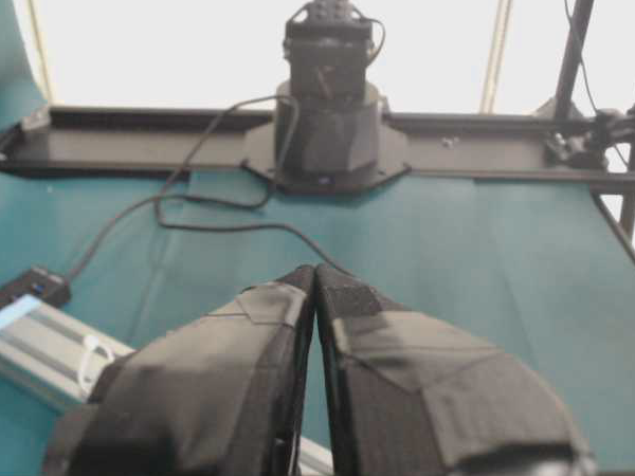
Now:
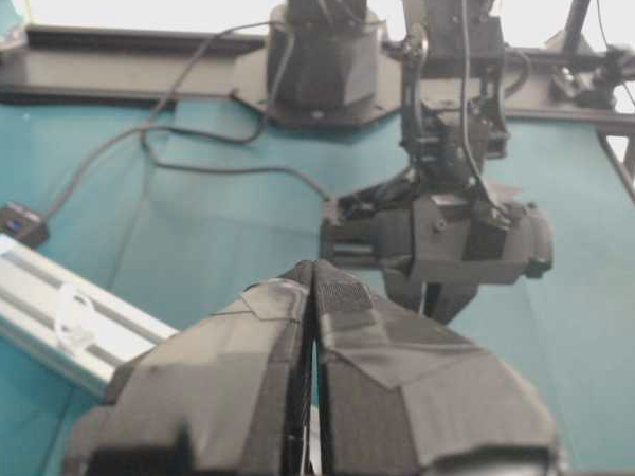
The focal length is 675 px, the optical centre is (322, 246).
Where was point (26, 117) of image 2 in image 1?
[50, 190]
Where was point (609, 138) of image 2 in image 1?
[603, 197]
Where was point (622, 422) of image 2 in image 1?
[625, 461]
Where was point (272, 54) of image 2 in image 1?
[279, 125]
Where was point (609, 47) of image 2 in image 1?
[597, 112]
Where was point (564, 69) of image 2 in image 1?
[557, 134]
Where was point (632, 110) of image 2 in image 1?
[624, 169]
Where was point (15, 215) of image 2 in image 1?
[39, 277]
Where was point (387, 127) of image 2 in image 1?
[390, 191]
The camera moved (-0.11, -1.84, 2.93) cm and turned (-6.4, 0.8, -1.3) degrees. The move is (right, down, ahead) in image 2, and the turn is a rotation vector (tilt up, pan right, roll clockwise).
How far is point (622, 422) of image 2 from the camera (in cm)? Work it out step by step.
Same point in image 1: (625, 461)
Lens distortion: small
Without the rotation = (625, 461) rotated by (6.4, -0.8, 1.3) degrees = (601, 386)
Disparity in y = 386 − 422 = -36 px
Pixels from centre = 386 − 246 = 140 px
Depth = (focal length × move down − pixels from centre × move ahead) / disparity = (675 × (-1.84) − 140 × 2.93) / (-36) = (-1242 − 410.2) / (-36) = -1652.2 / (-36) = 45.9 cm
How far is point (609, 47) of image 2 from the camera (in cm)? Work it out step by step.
Same point in image 1: (597, 112)
Lens distortion: small
Without the rotation = (597, 112) rotated by (6.4, -0.8, 1.3) degrees = (598, 39)
Disparity in x = 598 − 609 = -11 px
Pixels from centre = 598 − 322 = 276 px
Depth = (focal length × move right − pixels from centre × move ahead) / disparity = (675 × (-0.11) − 276 × 2.93) / (-11) = (-74.25 − 808.68) / (-11) = -882.93 / (-11) = 80.3 cm
